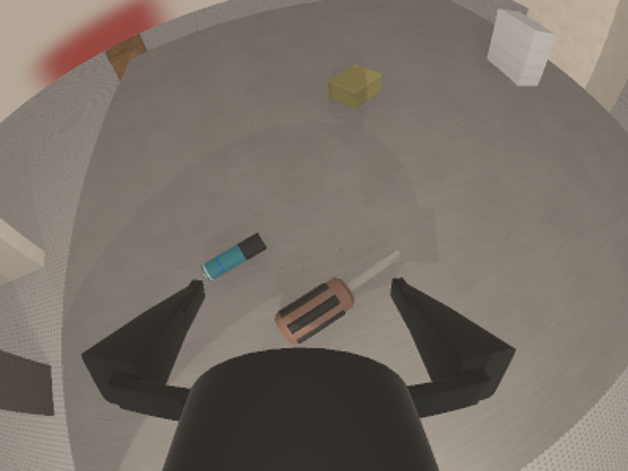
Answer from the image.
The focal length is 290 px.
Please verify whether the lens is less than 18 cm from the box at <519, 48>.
no
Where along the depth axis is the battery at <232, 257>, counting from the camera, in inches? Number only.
8.0
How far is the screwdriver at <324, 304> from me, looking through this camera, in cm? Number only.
17.1
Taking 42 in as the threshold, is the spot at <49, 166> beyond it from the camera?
yes
